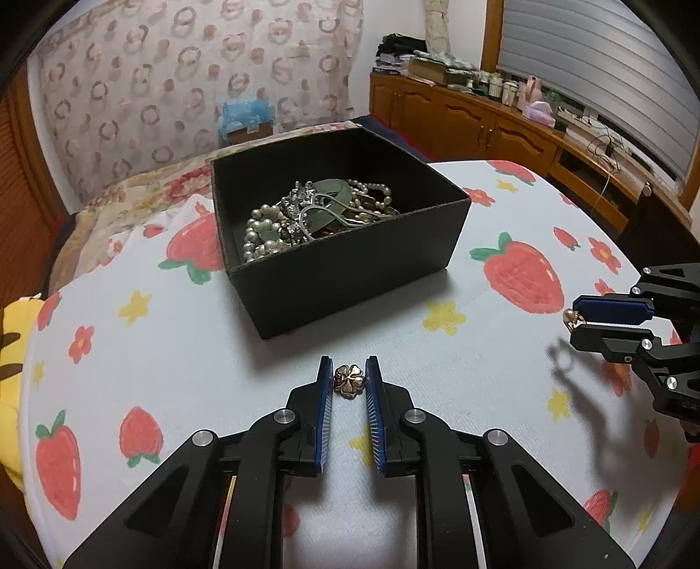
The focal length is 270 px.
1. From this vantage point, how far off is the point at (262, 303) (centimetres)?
Depth: 11.5 cm.
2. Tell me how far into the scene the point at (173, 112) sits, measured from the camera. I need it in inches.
It's 45.3 in away.
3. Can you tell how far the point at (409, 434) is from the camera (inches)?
2.9 in.
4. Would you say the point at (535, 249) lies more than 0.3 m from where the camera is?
nope
